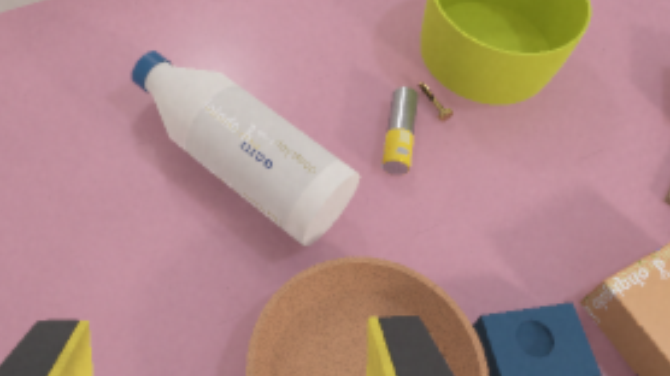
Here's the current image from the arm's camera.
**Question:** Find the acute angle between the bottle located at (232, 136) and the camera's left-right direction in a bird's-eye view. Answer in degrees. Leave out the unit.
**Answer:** 39

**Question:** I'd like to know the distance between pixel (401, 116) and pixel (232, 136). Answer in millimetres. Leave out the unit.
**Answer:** 140

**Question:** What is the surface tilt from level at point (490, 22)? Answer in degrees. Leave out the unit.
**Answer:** 0

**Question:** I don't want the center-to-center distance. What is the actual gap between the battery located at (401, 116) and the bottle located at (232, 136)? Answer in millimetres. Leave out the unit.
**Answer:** 37

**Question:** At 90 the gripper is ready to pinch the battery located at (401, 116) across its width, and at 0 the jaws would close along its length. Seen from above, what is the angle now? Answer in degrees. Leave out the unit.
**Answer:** 78

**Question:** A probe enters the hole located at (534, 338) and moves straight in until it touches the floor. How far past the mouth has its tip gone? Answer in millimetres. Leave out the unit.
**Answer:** 5

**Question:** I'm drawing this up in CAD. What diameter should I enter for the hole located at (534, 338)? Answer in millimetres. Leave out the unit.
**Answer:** 24

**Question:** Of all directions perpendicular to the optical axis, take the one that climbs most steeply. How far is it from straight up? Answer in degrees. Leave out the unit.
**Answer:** 60

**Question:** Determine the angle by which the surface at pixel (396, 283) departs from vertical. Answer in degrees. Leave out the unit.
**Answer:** 19

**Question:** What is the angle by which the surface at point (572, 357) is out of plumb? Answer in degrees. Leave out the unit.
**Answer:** 90

